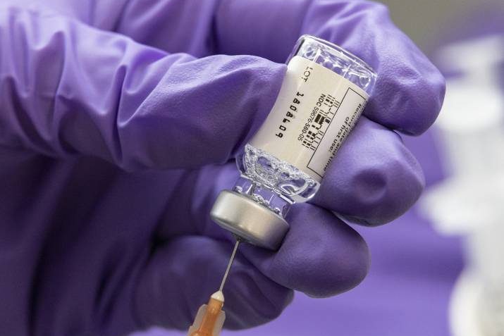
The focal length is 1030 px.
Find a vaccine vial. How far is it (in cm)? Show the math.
Pixel: (295, 140)
Opposite edges: (240, 238), (346, 51)
Size in the image = sqrt((346 - 240)^2 + (238 - 51)^2) = 215 px
Physical size ≈ 3.5 cm
Depth = focal length * physical size / size in the image = 1030 * 3.5 / 215 = 16.8 cm
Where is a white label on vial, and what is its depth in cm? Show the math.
Pixel: (310, 117)
Opposite edges: (288, 162), (333, 71)
Size in the image = sqrt((333 - 288)^2 + (162 - 71)^2) = 102 px
Physical size ≈ 1.6 cm
Depth = focal length * physical size / size in the image = 1030 * 1.6 / 102 = 16.2 cm
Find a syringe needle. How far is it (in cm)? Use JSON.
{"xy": [229, 265], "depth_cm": 18.1}
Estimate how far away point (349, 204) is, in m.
0.173
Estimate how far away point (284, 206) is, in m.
0.180
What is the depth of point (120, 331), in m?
0.230
